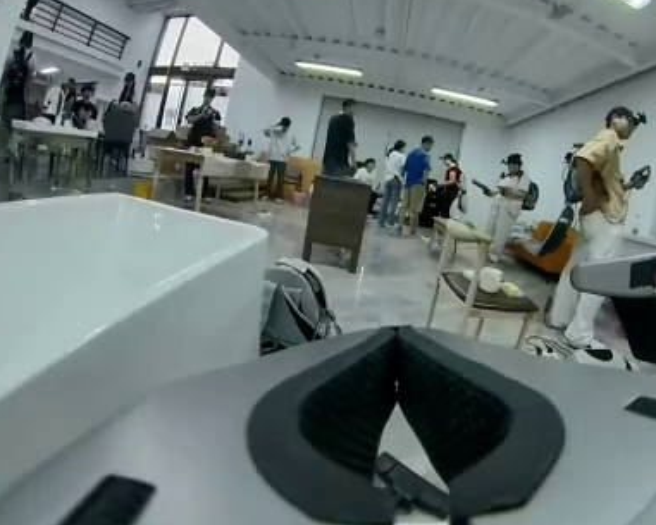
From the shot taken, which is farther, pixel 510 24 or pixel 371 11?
pixel 371 11

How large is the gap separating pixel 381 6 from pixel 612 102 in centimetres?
323.9

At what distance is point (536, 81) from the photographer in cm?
250.5

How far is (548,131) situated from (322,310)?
455.5cm

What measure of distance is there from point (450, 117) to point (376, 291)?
385.8 cm

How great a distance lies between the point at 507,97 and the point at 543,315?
3774 mm

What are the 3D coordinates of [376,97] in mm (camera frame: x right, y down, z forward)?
(781, -3012, 4071)

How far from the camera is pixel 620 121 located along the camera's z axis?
83.0 cm

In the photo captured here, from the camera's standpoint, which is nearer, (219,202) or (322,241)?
(322,241)

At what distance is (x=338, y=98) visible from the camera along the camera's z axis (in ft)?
13.80

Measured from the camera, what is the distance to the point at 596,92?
1775 mm

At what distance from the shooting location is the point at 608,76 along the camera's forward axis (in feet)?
4.70

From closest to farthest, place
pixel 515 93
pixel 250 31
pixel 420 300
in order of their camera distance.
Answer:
1. pixel 420 300
2. pixel 515 93
3. pixel 250 31

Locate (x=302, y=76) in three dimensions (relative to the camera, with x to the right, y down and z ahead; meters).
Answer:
(-0.650, -3.428, 4.167)

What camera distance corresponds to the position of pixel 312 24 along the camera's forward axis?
286.5cm

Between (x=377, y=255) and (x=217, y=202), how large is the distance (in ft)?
8.06

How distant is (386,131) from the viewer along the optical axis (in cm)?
426.4

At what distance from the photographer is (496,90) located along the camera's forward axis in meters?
2.99

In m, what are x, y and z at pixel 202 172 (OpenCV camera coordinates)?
(-1.191, -0.770, 2.292)

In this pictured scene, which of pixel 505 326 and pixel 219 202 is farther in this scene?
pixel 219 202

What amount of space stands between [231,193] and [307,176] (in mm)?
1486

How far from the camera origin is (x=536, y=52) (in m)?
1.87

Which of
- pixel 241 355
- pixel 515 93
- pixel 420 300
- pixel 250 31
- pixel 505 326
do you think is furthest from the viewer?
pixel 250 31
